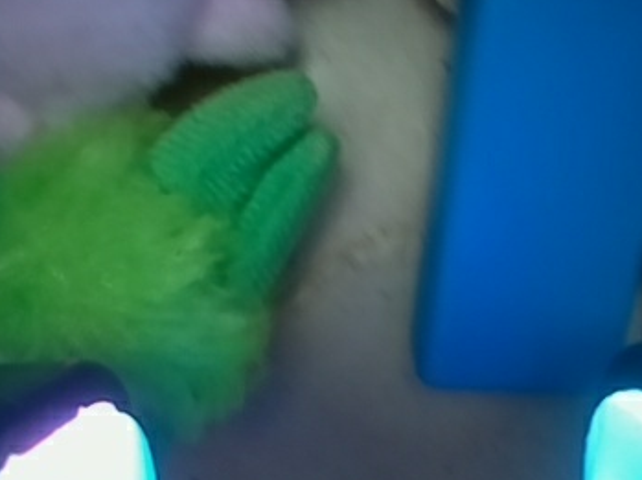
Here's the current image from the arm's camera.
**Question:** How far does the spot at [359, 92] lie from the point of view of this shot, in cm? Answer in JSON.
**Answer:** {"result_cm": 9.7}

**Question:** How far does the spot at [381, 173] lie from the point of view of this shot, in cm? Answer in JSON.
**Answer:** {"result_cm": 9.9}

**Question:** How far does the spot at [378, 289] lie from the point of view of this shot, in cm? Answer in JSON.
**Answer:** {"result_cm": 10.2}

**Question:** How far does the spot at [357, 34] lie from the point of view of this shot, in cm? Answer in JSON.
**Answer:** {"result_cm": 9.6}

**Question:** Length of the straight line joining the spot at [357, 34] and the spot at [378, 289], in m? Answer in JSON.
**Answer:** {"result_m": 0.042}

